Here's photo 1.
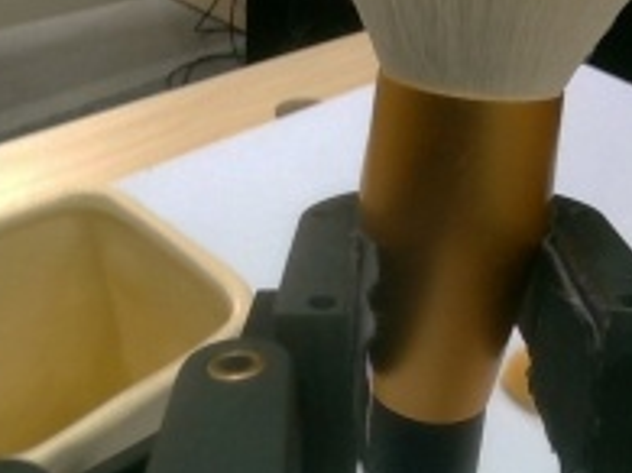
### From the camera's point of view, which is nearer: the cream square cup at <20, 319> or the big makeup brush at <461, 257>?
big makeup brush

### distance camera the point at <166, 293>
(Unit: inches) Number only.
8

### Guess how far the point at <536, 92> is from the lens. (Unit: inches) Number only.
3

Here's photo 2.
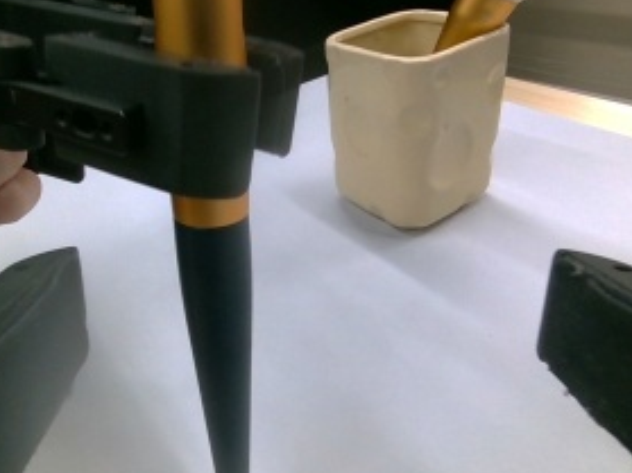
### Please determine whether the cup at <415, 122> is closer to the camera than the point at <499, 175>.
yes

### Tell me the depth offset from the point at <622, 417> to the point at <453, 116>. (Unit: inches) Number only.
7

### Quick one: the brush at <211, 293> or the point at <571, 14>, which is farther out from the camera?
point at <571, 14>

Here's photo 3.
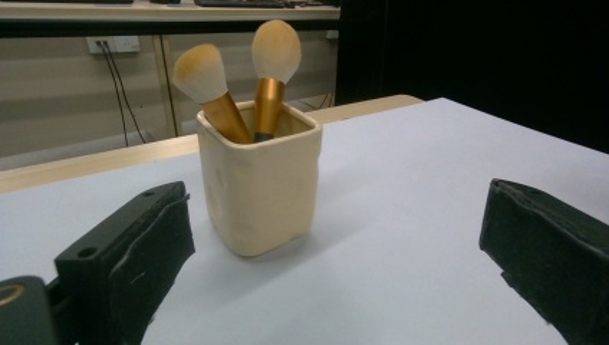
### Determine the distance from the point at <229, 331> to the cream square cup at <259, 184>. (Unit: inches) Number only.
4

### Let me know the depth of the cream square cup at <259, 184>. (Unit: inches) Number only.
9

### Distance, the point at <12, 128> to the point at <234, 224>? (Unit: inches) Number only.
52

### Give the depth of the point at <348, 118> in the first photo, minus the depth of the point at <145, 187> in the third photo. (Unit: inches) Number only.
6

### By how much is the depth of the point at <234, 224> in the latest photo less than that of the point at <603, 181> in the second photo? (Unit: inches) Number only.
4

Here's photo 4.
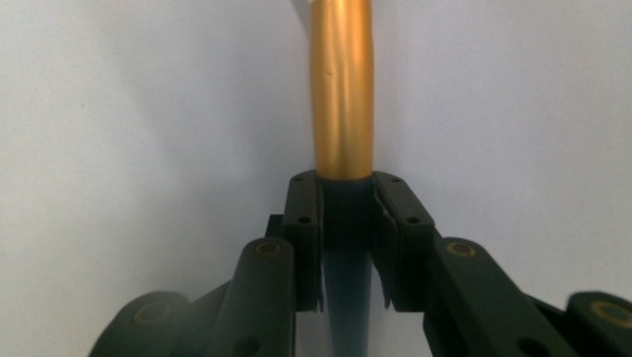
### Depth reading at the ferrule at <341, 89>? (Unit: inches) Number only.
3

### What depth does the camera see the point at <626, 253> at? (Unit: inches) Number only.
4

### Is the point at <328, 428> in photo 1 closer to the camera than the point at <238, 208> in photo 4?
yes

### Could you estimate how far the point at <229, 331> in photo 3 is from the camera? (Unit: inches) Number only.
8

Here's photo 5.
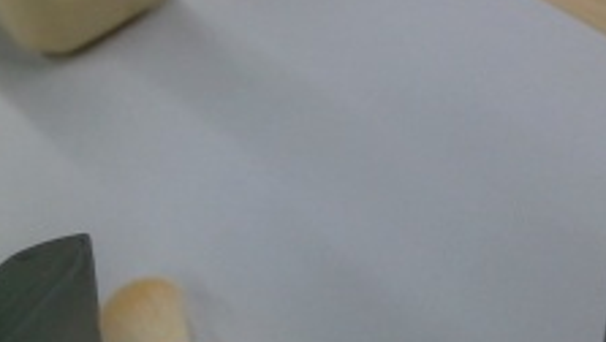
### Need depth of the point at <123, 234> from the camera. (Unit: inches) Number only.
8

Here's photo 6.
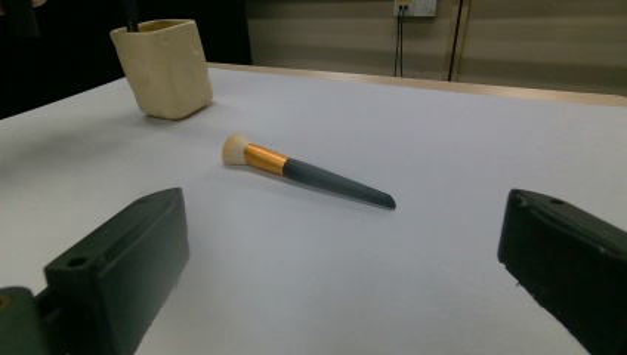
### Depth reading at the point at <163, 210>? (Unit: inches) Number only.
3

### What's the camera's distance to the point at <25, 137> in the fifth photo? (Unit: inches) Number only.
10

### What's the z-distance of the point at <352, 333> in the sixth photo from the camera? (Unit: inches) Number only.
7

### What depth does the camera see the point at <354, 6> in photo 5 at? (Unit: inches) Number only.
12

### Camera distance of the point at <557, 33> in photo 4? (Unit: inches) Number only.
4

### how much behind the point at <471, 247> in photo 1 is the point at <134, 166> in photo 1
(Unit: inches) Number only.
14

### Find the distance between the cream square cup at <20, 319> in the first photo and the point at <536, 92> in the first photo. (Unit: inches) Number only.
7

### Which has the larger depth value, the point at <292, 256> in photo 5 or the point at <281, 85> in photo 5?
point at <281, 85> in photo 5

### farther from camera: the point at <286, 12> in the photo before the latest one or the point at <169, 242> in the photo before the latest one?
point at <286, 12> in the photo before the latest one

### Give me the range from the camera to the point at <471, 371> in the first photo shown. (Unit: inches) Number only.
4

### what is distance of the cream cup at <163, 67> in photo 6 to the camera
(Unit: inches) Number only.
15

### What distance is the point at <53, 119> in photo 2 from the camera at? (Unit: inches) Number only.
3

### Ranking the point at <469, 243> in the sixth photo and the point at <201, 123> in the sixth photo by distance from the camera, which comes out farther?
point at <201, 123> in the sixth photo

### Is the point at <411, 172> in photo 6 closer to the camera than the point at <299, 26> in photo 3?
yes

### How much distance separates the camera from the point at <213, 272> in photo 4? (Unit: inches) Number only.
5

